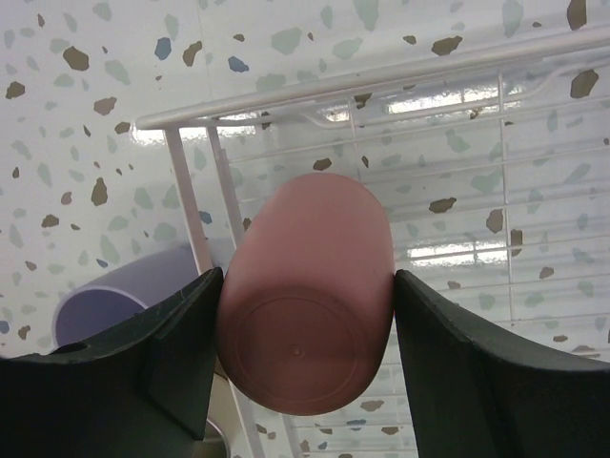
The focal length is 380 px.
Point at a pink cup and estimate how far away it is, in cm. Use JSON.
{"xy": [306, 307], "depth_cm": 11.1}
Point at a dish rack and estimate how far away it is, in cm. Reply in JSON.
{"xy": [479, 147], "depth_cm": 25.9}
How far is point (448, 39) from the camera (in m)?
0.24
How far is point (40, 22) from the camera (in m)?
0.28
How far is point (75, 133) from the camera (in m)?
0.30
